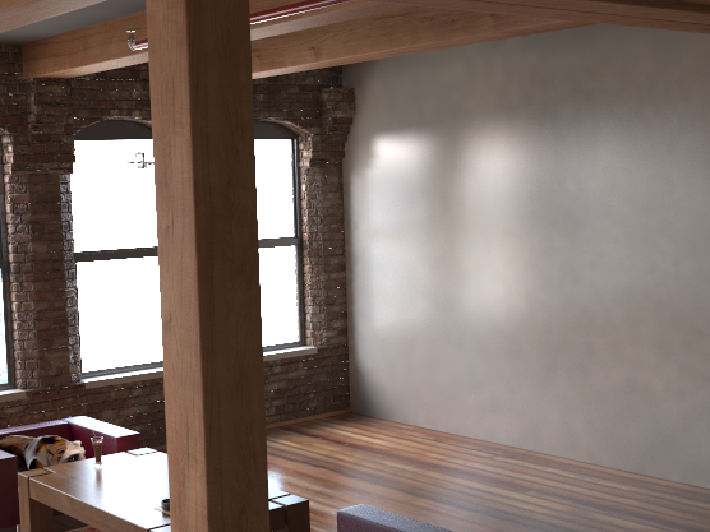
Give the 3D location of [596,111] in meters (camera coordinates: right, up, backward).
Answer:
(1.81, 1.16, -8.55)

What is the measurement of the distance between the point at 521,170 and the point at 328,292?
2.53 metres

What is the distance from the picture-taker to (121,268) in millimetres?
9578

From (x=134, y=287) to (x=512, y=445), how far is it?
3.47 metres

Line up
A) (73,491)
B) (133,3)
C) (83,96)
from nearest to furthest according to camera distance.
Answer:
(73,491) → (133,3) → (83,96)

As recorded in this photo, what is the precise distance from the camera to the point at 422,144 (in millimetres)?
10012

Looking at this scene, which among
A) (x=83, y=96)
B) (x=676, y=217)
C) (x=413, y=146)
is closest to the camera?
(x=676, y=217)

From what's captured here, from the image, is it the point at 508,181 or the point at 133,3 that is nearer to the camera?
the point at 133,3

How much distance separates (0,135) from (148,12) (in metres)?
4.87

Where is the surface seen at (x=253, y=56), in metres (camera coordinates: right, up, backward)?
(-0.80, 1.64, -8.88)

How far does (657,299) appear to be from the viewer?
8258 mm

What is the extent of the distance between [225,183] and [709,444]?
16.4 ft

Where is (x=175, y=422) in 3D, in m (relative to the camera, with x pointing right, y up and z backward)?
(-0.71, -0.62, -4.46)

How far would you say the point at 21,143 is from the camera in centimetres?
874

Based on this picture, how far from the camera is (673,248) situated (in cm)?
812

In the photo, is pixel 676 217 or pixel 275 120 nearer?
pixel 676 217

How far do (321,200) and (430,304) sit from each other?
1.53 m

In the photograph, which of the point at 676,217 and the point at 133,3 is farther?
the point at 676,217

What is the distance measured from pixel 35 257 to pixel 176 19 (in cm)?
508

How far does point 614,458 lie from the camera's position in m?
8.65

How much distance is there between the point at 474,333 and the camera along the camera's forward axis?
969cm

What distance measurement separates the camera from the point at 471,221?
962 centimetres

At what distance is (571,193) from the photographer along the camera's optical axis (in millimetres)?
8786
